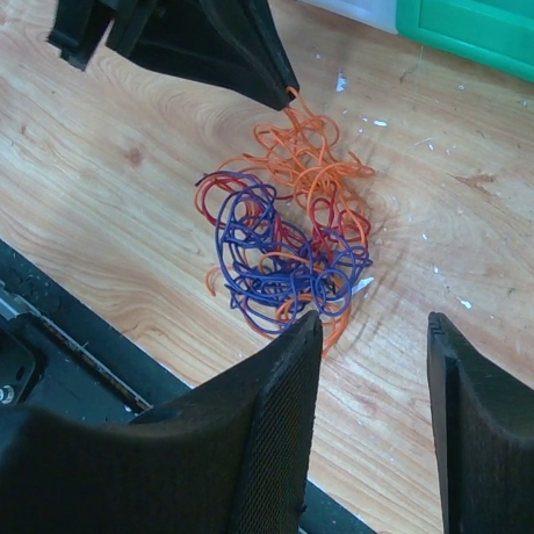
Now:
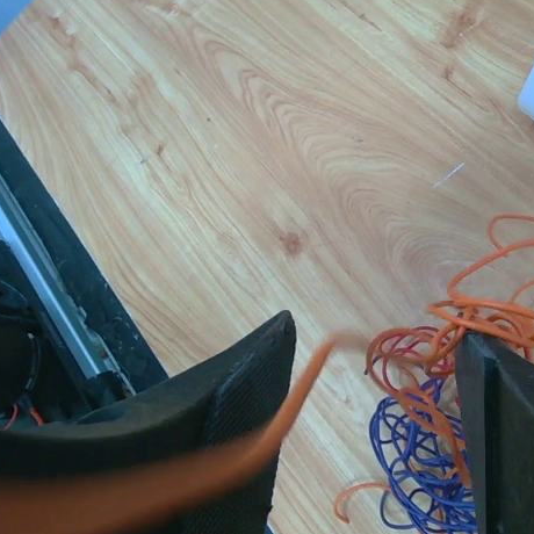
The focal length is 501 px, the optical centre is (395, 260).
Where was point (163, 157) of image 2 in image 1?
[26, 134]
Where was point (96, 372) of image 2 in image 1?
[16, 314]
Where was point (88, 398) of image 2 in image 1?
[14, 334]
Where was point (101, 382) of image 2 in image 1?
[21, 320]
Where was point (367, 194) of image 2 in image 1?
[178, 97]
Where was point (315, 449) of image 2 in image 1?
[184, 297]
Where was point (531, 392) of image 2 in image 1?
on the gripper
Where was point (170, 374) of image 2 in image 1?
[70, 291]
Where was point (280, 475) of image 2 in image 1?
[165, 327]
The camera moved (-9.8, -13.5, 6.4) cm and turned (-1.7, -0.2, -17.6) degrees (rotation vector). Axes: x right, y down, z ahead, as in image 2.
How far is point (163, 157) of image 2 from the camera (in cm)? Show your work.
Match in image 1: (26, 134)
Lens distortion: small
Corrected for the turn = (26, 134) rotated by (1.7, 0.2, 17.6) degrees = (83, 12)
Shift in y = 12 − 157 = -145 px
Pixels from centre = 12 − 260 = -248 px
Depth = (focal length × move down − pixels from centre × move ahead) / shift = (501 × (-13.5) − (-248) × 6.4) / (-145) = (-6763.5 − (-1587.2)) / (-145) = -5176.3 / (-145) = 35.7 cm
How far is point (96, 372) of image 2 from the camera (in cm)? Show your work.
Match in image 1: (16, 314)
Lens distortion: too large to triangulate
Depth ≈ 33.2 cm
